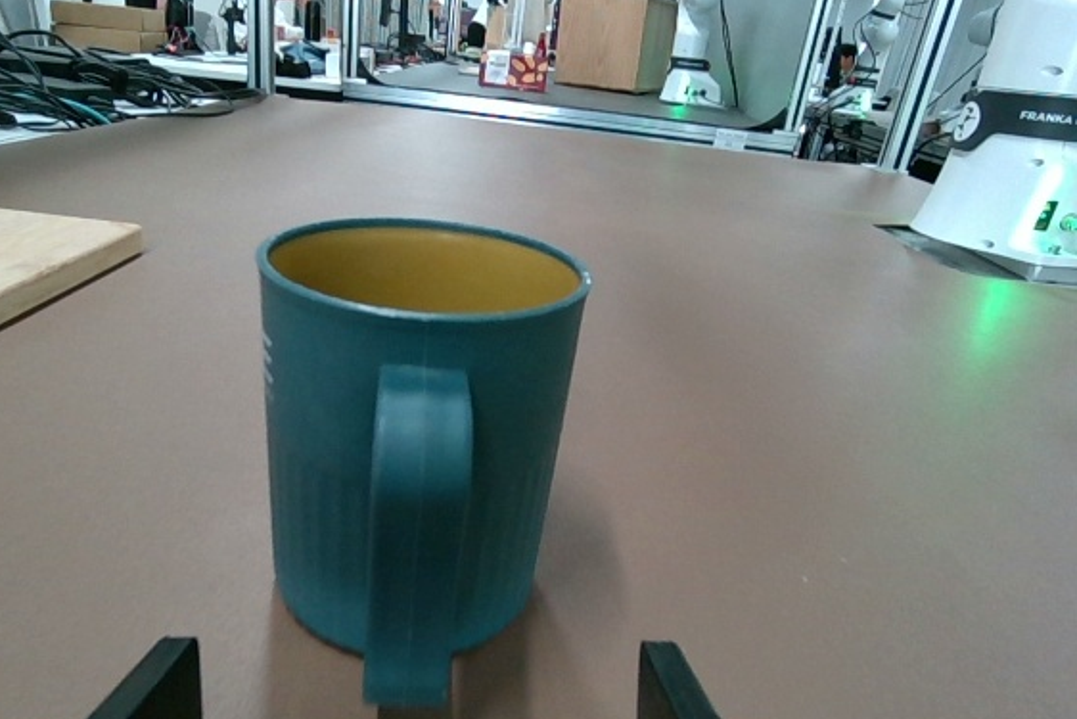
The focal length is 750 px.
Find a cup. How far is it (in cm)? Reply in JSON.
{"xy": [418, 336], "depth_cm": 14.6}
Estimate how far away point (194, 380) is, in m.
0.32
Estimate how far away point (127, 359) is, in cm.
32.7
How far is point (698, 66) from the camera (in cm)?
240.2
